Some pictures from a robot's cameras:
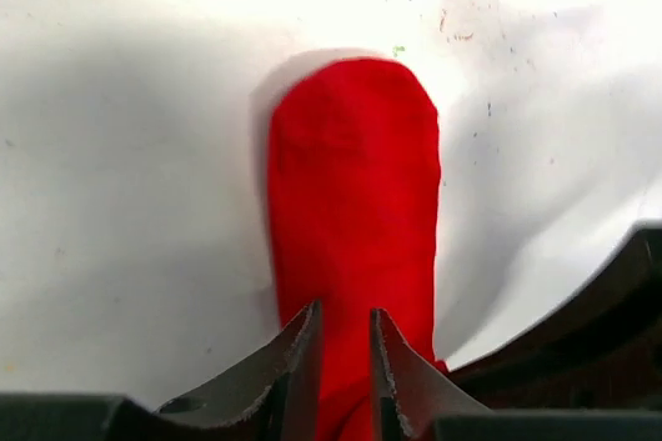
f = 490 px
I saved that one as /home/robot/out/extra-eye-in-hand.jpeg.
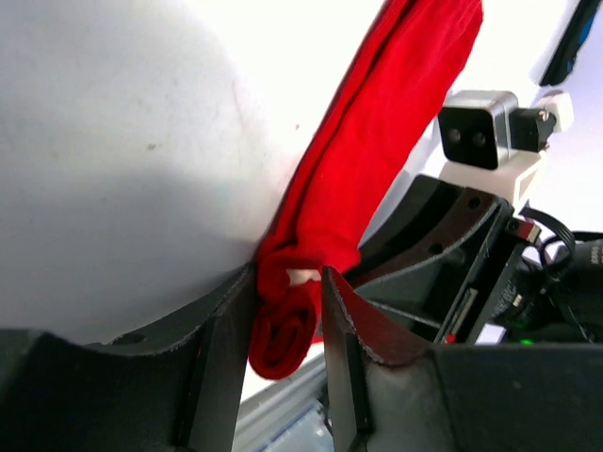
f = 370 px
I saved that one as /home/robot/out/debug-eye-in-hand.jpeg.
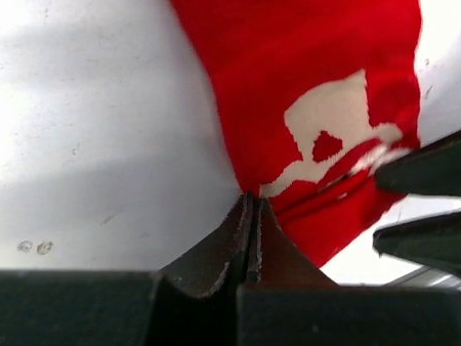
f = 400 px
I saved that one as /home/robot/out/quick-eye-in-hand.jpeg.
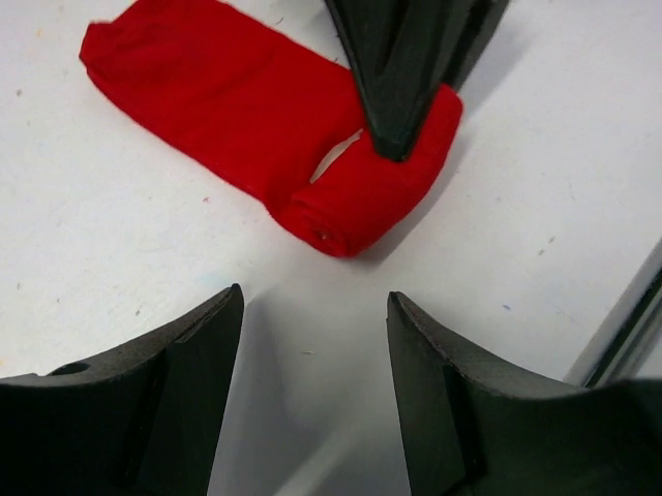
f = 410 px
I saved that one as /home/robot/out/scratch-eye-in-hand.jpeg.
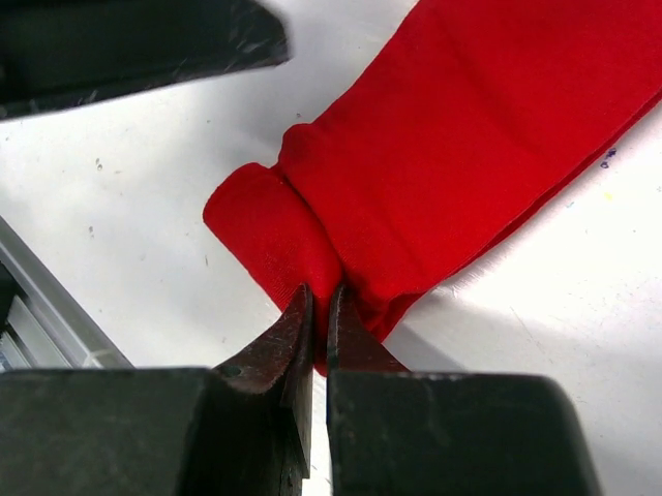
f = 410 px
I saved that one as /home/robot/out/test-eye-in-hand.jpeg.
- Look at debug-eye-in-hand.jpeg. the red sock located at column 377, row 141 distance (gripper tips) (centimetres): 7
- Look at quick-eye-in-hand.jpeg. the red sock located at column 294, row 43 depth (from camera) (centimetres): 14
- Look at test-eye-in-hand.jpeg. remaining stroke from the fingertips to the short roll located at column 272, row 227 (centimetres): 2
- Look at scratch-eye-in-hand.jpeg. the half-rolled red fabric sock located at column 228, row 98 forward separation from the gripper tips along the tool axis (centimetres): 10
